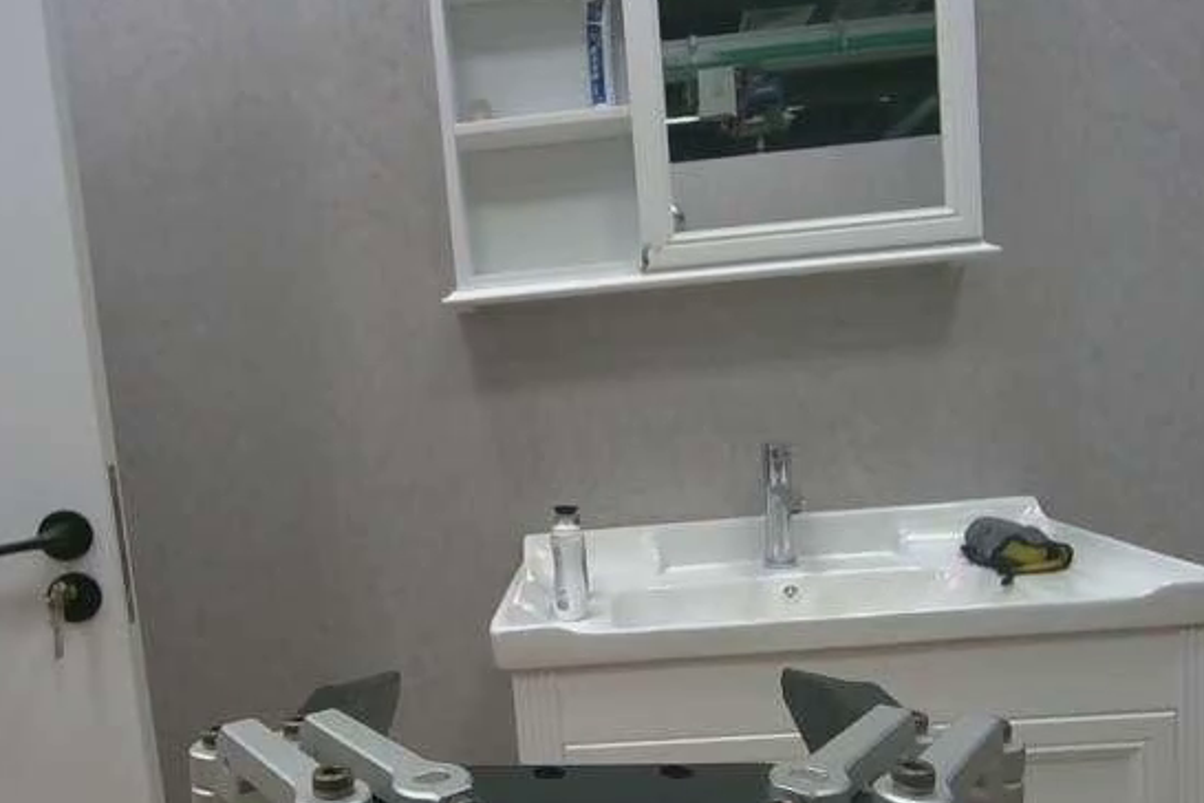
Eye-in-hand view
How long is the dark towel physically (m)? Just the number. 0.14
